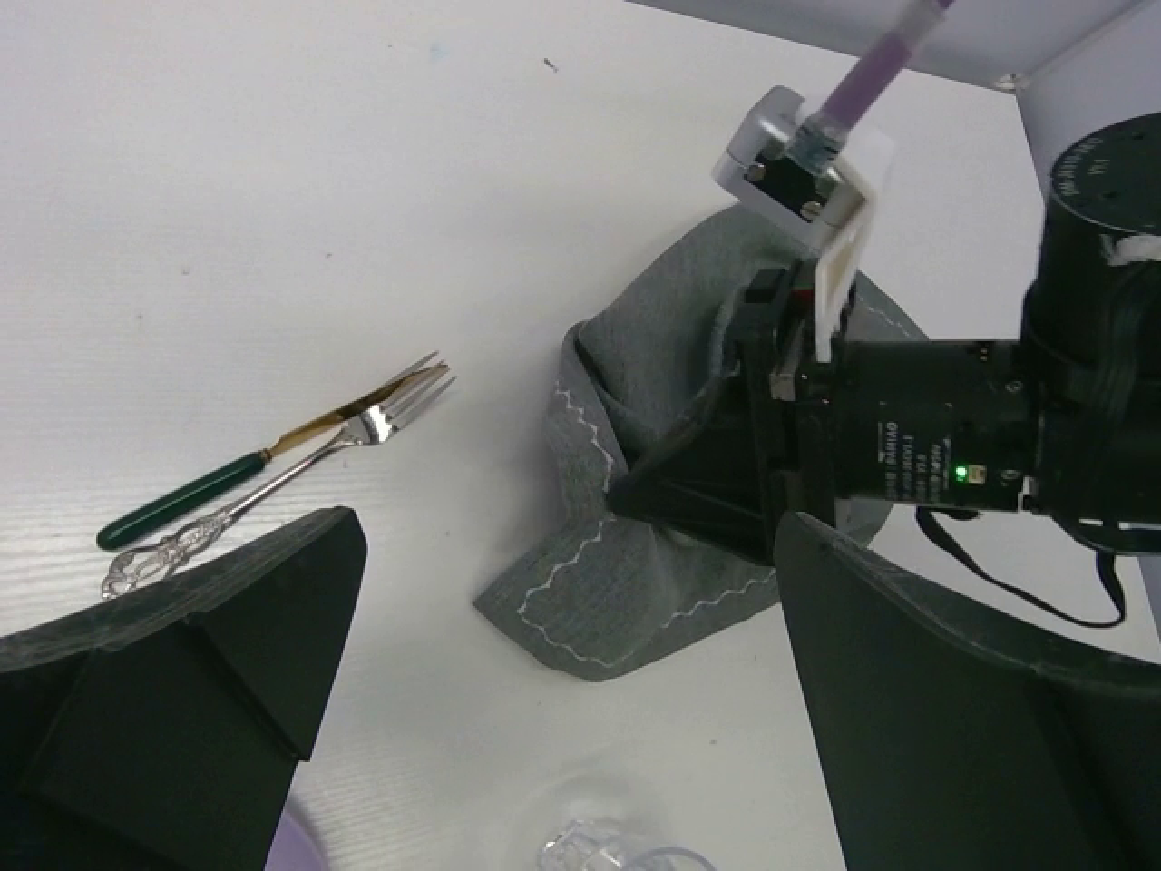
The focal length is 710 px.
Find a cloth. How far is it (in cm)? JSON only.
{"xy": [610, 594], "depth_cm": 38.1}
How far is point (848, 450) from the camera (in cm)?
23.2
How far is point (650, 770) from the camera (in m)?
0.436
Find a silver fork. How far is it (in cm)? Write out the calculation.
Pixel: (151, 563)
Opposite edges: (102, 594), (449, 372)
Apparent size = sqrt((449 - 102)^2 + (594 - 372)^2) = 412 px
Actual size ≈ 21.0 cm
Depth = focal length * actual size / apparent size = 710 * 21.0 / 412 = 36.2 cm
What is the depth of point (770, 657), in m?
0.489
